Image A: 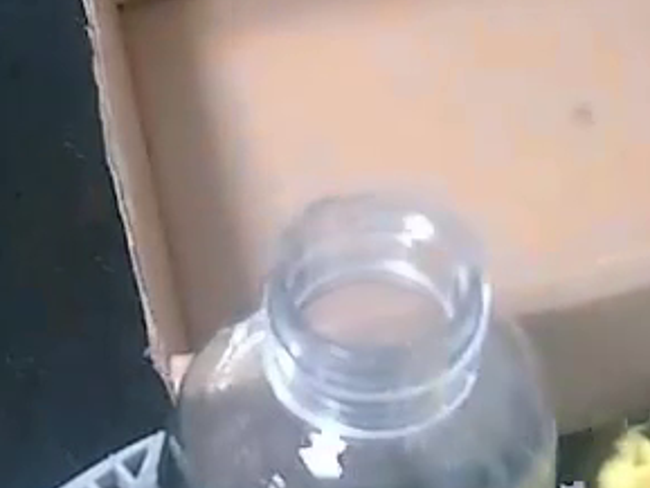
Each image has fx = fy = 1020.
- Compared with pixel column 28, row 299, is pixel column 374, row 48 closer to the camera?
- No
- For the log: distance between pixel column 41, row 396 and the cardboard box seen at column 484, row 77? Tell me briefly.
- Roughly 13.4 centimeters in a straight line.
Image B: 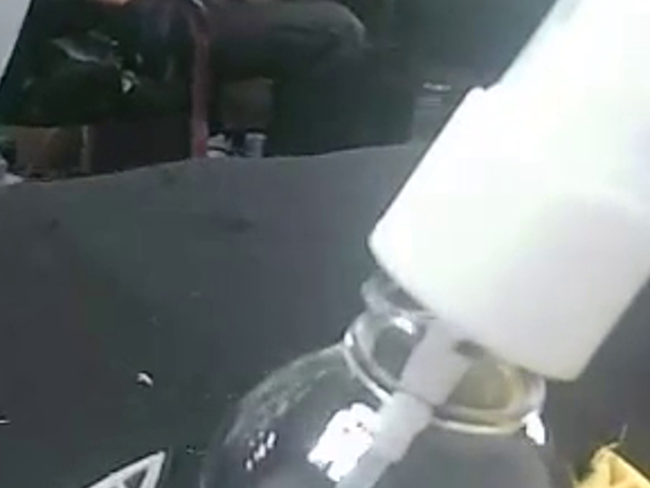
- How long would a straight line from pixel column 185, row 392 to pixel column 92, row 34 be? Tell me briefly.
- Roughly 136.1 centimeters in a straight line.
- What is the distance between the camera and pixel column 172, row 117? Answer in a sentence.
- It's about 166.6 centimeters away.
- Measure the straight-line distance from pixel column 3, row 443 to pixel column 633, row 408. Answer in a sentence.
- My estimate is 18.9 centimeters.
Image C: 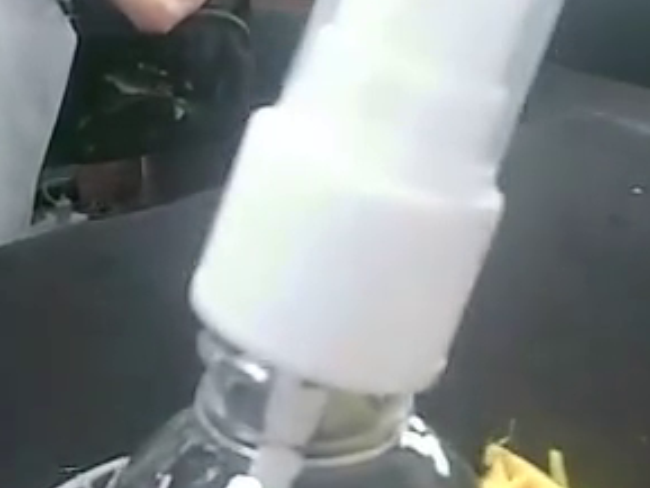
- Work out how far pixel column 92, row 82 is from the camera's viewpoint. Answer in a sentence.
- That's 155.5 centimeters.
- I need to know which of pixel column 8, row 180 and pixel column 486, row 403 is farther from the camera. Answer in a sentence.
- Pixel column 8, row 180 is more distant.
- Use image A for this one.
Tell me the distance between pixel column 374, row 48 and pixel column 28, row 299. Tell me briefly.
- 11.1 centimeters or so.
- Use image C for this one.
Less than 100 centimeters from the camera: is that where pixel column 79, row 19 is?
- No
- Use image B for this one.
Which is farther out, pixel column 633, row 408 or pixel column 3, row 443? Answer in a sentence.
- It's pixel column 633, row 408.
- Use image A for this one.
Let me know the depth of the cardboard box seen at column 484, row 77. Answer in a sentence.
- It's about 26.2 centimeters away.
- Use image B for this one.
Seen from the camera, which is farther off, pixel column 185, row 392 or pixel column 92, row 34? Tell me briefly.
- Pixel column 92, row 34.
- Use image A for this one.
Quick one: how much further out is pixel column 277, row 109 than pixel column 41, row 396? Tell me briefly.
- Roughly 4.9 centimeters farther from the camera.
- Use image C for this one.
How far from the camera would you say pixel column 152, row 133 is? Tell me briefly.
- Roughly 162.5 centimeters.
